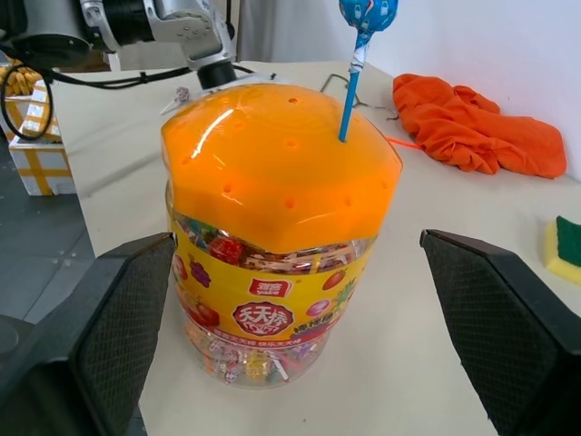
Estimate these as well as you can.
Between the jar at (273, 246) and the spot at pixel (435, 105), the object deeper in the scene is the spot at pixel (435, 105).
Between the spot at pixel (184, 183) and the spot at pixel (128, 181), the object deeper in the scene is the spot at pixel (128, 181).
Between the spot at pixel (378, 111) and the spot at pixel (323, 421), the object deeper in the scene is the spot at pixel (378, 111).
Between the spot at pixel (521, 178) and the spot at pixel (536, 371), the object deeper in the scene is the spot at pixel (521, 178).
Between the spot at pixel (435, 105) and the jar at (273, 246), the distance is 57 cm.
